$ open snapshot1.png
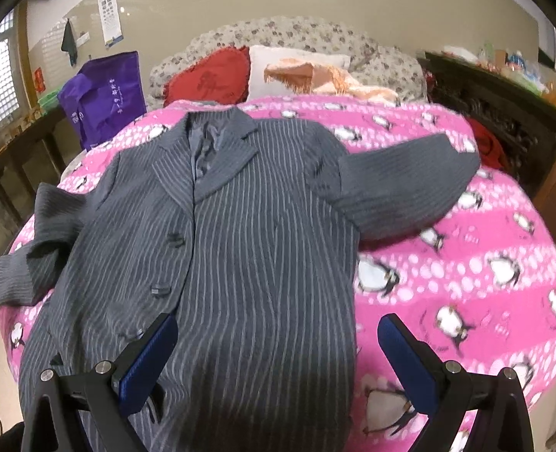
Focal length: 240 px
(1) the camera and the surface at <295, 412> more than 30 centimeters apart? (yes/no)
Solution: no
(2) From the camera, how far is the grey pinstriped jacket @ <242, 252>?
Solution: 24.7 centimeters
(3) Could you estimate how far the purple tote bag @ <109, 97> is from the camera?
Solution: 57.4 centimeters
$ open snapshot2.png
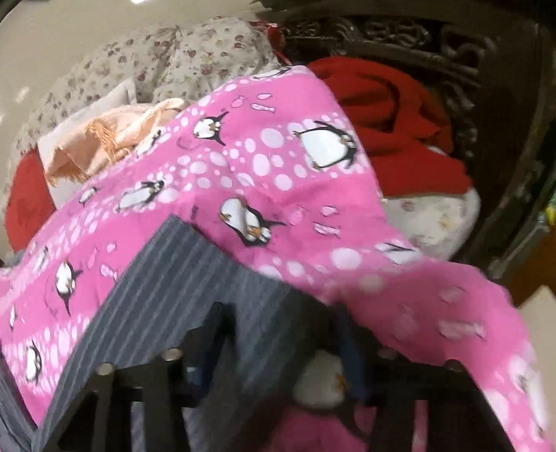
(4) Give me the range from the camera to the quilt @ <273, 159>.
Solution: 20.5 centimeters
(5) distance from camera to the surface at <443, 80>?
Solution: 26.0 centimeters
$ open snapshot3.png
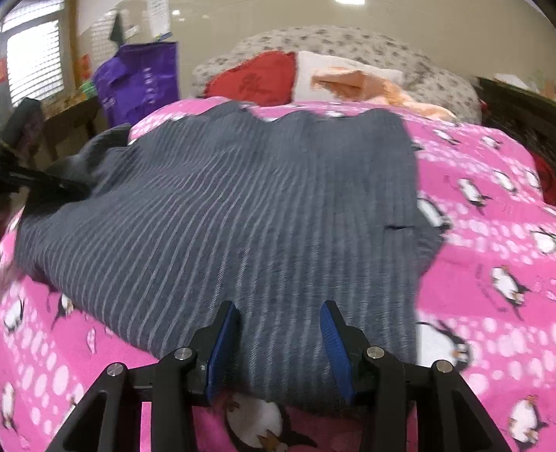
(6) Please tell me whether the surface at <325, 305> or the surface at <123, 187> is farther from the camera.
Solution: the surface at <123, 187>
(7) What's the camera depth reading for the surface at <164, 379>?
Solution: 5.7 centimeters
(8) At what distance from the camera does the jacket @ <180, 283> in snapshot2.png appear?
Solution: 12.4 centimeters
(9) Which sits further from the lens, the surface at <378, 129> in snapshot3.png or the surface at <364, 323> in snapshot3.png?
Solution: the surface at <378, 129> in snapshot3.png
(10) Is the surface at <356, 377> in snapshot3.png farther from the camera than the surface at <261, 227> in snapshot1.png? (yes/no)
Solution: no
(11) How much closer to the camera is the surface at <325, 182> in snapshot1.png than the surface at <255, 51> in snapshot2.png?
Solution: 27.1 centimeters
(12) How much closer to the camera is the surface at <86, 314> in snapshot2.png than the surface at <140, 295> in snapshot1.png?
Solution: 7.4 centimeters
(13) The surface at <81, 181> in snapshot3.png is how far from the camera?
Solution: 21.3 centimeters
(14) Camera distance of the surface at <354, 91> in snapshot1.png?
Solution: 66.6 centimeters
